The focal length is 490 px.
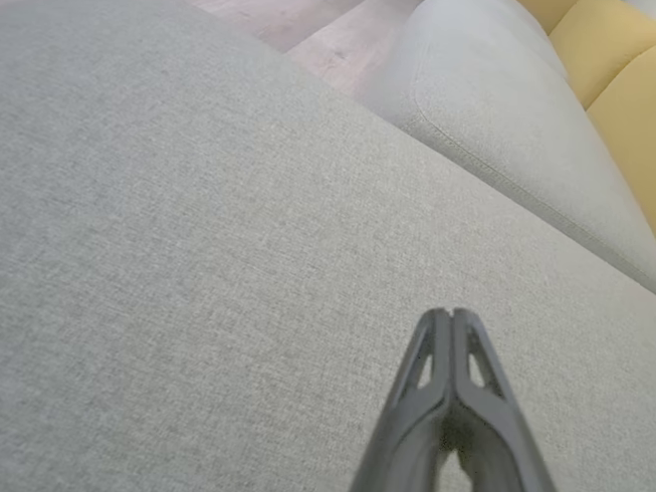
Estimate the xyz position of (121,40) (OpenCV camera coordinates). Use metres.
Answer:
(-0.130, -0.132, 0.347)

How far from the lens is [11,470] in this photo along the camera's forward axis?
0.531 feet

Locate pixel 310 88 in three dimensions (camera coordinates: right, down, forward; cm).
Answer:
(-1.4, -13.3, 42.8)

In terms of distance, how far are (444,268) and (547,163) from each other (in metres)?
0.461

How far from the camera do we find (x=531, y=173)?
654 millimetres

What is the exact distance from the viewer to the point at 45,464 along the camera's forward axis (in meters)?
0.166

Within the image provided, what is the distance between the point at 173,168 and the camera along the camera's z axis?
27.2 centimetres

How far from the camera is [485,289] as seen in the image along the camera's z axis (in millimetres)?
317

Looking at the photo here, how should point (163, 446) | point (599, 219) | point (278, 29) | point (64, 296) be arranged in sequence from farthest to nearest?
point (278, 29)
point (599, 219)
point (64, 296)
point (163, 446)

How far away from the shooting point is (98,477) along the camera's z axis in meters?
0.169

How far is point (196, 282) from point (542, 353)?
0.690ft

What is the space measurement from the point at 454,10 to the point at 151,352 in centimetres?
120.0

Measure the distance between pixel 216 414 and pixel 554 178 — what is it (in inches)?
24.43

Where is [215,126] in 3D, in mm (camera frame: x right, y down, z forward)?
(-66, -72, 316)

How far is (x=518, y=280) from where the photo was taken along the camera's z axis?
345mm

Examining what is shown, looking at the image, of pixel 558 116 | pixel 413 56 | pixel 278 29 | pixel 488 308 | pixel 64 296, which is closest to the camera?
pixel 64 296

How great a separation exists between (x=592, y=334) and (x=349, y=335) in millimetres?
213

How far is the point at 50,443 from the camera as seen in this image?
0.170 m

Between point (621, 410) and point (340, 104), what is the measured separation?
0.327 m

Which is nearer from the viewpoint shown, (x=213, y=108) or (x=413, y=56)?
(x=213, y=108)

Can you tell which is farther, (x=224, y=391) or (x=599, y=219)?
(x=599, y=219)

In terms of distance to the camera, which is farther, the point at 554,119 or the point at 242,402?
the point at 554,119

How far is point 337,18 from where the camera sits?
171.9 cm
